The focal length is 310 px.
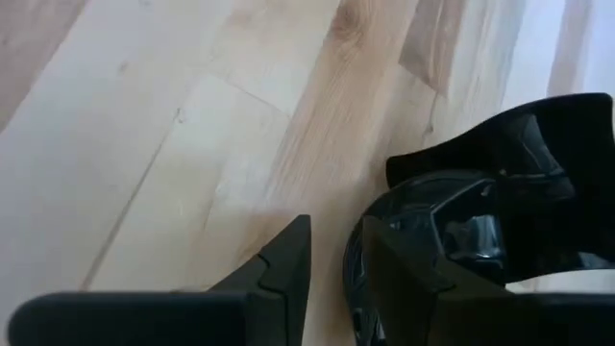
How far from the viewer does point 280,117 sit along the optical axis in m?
0.145

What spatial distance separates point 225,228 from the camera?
131 mm

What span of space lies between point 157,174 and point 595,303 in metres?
0.127

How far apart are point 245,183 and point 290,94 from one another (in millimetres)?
47

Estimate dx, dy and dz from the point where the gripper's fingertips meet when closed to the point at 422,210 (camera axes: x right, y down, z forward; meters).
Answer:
(0.037, -0.004, 0.020)

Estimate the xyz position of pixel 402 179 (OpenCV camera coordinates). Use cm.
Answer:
(4.7, 0.2, 15.7)

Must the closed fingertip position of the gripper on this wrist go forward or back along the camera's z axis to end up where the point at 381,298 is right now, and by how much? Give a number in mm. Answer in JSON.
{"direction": "back", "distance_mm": 22}

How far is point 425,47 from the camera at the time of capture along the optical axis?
185 millimetres

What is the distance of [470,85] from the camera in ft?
0.652

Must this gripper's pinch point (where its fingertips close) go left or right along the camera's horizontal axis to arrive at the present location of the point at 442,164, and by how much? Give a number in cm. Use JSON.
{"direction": "right", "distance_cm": 5.3}

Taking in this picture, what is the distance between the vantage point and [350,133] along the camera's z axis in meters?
0.159

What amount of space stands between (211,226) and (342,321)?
0.077 m

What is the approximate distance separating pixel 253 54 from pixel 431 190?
10.0cm

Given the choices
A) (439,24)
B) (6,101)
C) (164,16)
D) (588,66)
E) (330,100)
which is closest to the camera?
(6,101)

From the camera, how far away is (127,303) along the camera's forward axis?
0.035 meters

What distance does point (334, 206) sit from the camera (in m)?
0.152

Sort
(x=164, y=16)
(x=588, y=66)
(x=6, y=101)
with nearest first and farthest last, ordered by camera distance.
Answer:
(x=6, y=101), (x=164, y=16), (x=588, y=66)

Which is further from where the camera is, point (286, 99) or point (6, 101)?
point (286, 99)

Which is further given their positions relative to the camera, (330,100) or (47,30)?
(330,100)

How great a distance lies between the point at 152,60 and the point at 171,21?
0.019 meters

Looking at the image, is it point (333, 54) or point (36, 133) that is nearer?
point (36, 133)

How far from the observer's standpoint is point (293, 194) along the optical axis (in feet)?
0.473

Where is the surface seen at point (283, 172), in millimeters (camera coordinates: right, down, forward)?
(-11, -1, 143)

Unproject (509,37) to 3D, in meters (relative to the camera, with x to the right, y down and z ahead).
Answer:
(0.143, -0.098, 0.219)

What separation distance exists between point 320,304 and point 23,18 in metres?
0.161

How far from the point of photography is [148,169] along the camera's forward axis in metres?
0.121

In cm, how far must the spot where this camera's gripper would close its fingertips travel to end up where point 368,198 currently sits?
5.5
